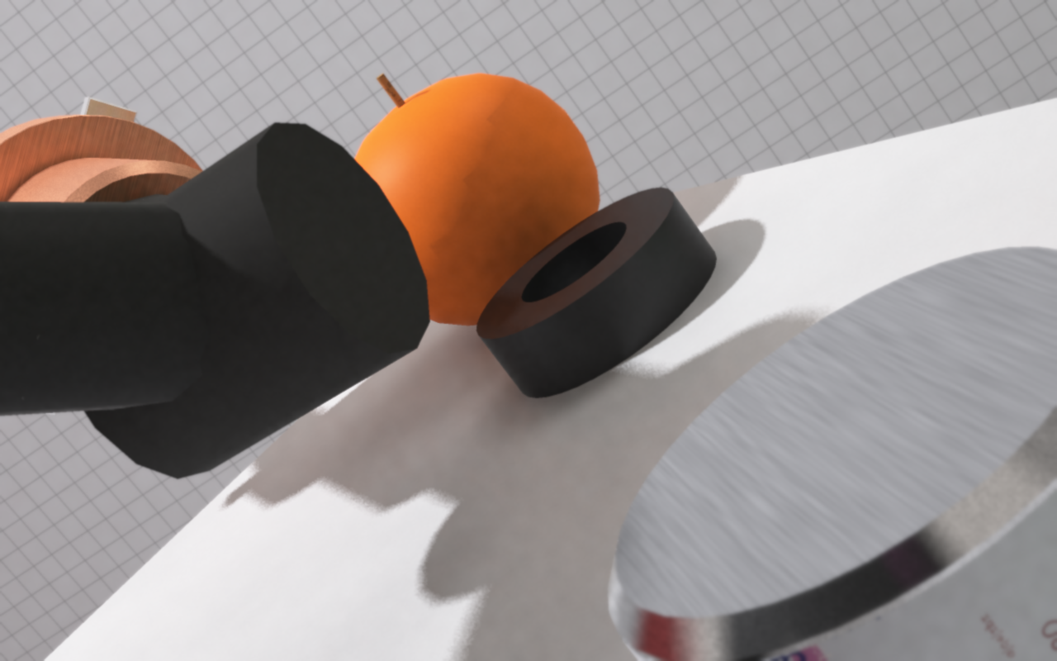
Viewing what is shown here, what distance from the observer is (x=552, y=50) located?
2.632 metres

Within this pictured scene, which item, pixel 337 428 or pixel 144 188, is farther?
pixel 337 428

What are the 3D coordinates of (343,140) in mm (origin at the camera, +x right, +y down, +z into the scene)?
(-264, -270, 2700)

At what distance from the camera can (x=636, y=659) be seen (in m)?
0.321

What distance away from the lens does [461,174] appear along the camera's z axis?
49.8 centimetres

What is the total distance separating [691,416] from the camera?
39.5 cm

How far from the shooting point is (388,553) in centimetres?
44.1

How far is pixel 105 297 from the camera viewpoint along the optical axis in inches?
14.53

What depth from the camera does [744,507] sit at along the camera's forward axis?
25.8 centimetres

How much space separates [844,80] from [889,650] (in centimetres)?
245.9

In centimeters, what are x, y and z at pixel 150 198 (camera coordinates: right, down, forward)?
(-9.2, -3.2, 46.0)

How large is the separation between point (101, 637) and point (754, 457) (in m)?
0.309

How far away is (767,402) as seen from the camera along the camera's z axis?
0.282 m

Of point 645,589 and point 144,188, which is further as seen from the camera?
point 144,188

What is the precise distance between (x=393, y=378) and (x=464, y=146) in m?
0.093

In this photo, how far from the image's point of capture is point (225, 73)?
2674mm

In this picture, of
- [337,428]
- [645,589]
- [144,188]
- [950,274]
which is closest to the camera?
[645,589]

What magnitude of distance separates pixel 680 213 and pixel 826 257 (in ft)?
0.166

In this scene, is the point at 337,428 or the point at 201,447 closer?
the point at 201,447

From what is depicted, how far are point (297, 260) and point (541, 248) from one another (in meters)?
0.141

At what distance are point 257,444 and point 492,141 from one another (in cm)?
243.3

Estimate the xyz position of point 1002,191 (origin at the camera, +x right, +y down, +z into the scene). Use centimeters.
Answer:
(9.8, -2.9, 39.0)

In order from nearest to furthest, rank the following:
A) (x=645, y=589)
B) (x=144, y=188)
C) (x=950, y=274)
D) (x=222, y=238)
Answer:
(x=645, y=589), (x=950, y=274), (x=222, y=238), (x=144, y=188)
